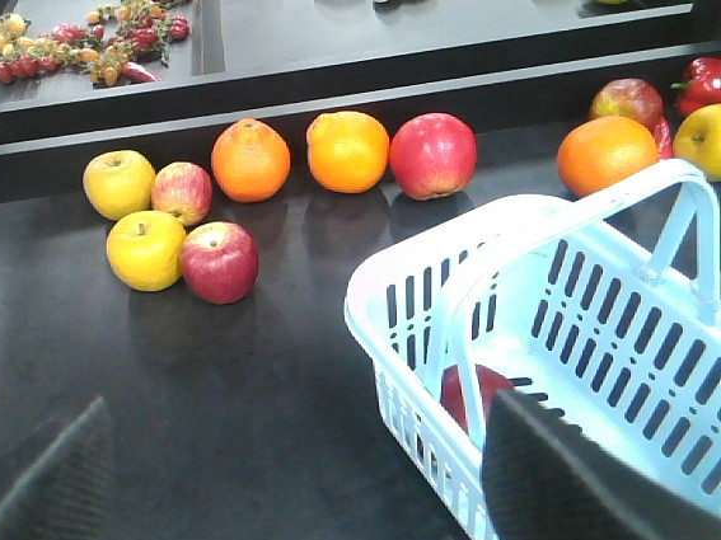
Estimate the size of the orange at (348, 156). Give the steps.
Actual size ≈ 8.8 cm
Endpoints: (348, 111), (348, 192)
Apparent size = 192 - 111 = 81 px
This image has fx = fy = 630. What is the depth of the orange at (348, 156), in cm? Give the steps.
Distance = focal length * actual size / apparent size = 630 * 8.8 / 81 = 68.4 cm
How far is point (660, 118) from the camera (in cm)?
71.3
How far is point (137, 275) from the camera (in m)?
0.612
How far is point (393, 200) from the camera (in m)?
0.720
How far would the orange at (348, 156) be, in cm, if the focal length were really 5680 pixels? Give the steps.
Distance = focal length * actual size / apparent size = 5680 * 8.8 / 81 = 617.1 cm
